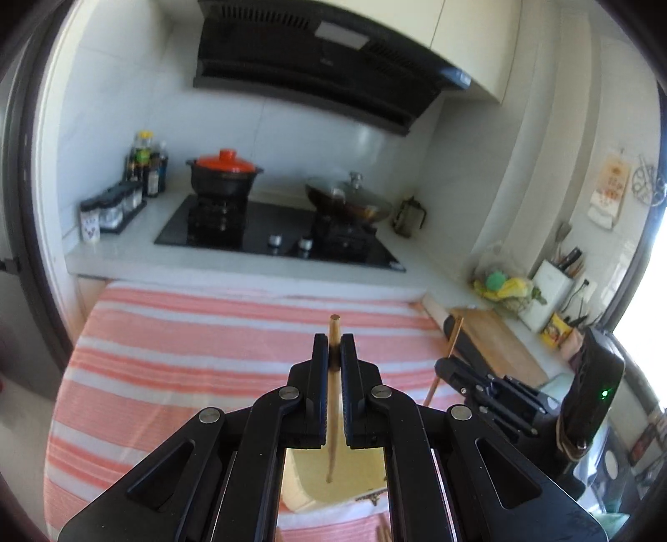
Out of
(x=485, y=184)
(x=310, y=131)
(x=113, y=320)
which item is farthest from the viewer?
(x=310, y=131)

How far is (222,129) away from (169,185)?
31.5cm

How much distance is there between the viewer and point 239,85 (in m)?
0.68

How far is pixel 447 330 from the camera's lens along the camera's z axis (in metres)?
0.65

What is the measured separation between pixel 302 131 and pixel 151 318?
870 mm

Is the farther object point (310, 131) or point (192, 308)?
point (310, 131)

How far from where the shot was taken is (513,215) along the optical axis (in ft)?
2.70

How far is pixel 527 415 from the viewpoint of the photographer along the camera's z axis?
0.426 feet

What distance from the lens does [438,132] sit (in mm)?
1017

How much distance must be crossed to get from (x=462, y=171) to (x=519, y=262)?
43.1cm

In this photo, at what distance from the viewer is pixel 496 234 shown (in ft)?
2.78

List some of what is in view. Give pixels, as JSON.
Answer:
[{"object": "open cream utensil box", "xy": [337, 476]}, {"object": "wooden chopstick", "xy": [332, 400]}]

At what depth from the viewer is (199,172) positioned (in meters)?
0.62

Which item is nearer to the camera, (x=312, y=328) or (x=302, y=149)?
(x=312, y=328)

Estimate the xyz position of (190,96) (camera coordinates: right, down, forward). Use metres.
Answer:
(-0.541, -0.689, 0.698)

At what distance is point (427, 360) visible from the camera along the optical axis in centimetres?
56.1

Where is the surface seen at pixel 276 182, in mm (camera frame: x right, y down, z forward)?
(-229, -392, 1014)

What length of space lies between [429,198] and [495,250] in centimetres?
39.5
